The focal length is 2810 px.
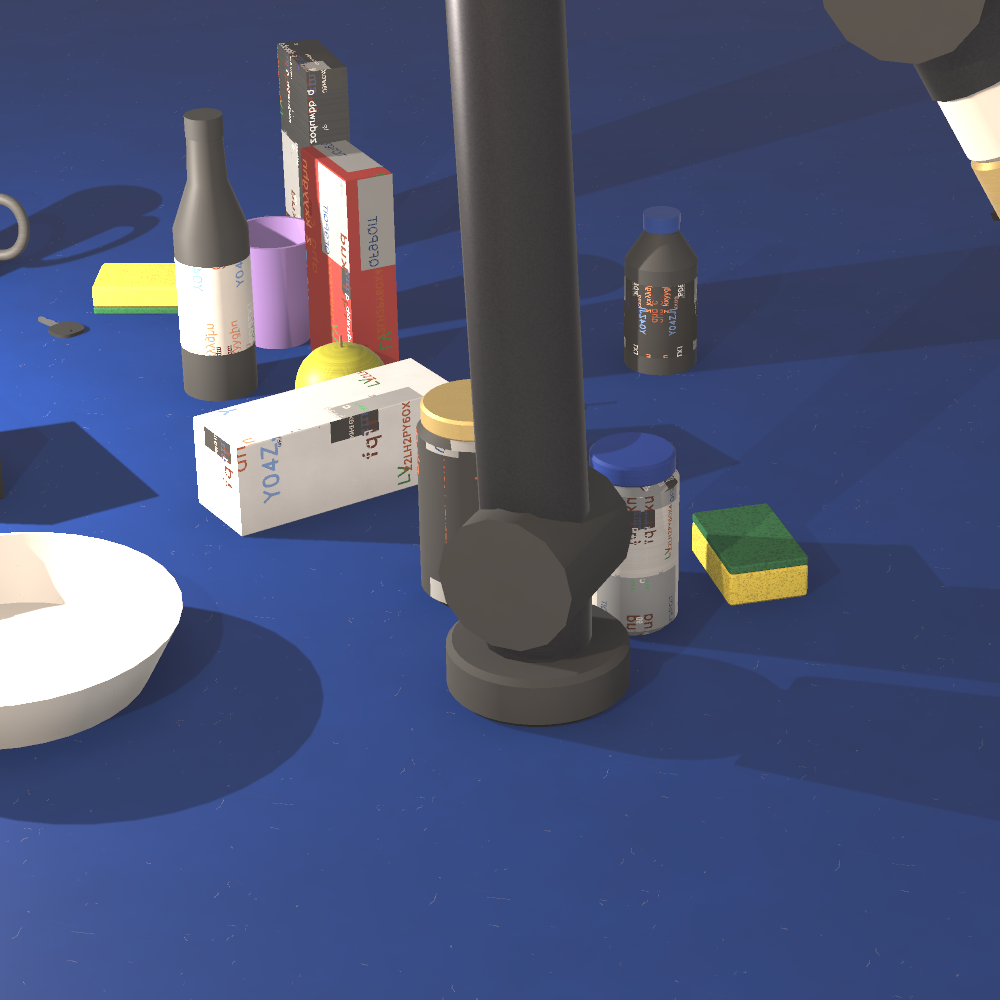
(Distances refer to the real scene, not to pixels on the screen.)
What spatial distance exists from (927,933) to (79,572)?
670mm

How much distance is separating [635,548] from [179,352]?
24.40 inches

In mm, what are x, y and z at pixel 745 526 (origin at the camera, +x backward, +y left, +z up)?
(-1975, -173, -19)

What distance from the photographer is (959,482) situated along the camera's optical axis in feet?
6.893

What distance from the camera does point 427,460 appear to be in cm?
189.4

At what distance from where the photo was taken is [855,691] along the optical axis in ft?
5.999

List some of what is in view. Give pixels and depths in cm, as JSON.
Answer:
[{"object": "key", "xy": [63, 328], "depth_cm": 238.7}, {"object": "sponge", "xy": [749, 554], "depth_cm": 193.7}]

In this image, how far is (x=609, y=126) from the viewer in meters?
2.843

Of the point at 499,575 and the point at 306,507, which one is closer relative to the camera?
the point at 499,575

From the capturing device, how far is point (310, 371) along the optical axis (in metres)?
2.166

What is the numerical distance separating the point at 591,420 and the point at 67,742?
0.588 meters

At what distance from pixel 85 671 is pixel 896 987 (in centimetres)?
60.7

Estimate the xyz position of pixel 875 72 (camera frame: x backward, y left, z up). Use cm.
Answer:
(-298.5, -39.9, 45.4)

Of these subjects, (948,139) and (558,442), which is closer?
(558,442)

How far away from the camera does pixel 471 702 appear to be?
1804 mm

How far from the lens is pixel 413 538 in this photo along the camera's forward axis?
203.4cm

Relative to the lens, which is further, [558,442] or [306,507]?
[306,507]

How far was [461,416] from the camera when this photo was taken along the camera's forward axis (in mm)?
1877
